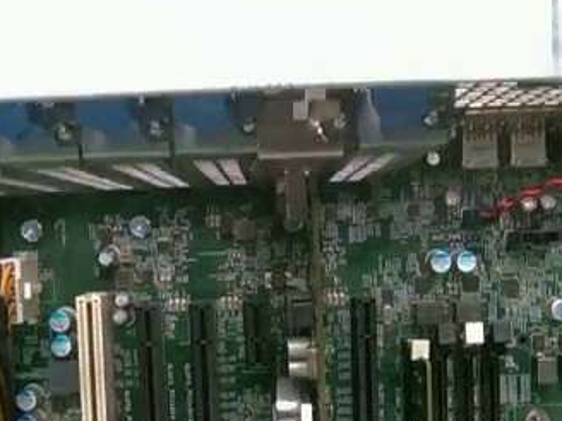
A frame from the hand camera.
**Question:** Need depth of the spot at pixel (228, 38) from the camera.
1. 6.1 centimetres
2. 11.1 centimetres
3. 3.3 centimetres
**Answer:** 2

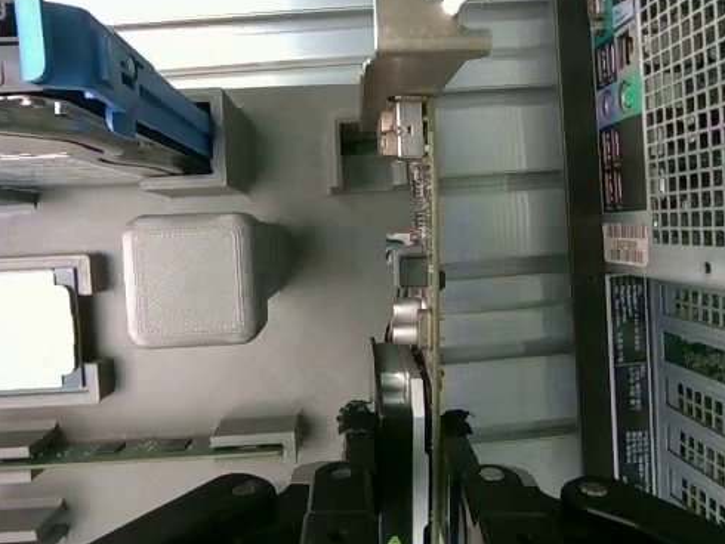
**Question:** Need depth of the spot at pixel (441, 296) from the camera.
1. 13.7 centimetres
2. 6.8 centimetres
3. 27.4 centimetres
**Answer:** 3

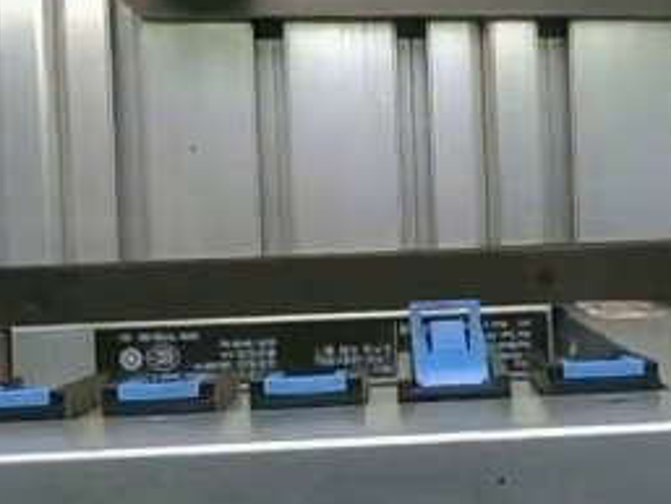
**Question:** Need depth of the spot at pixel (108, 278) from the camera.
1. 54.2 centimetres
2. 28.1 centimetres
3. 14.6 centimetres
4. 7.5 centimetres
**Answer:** 2

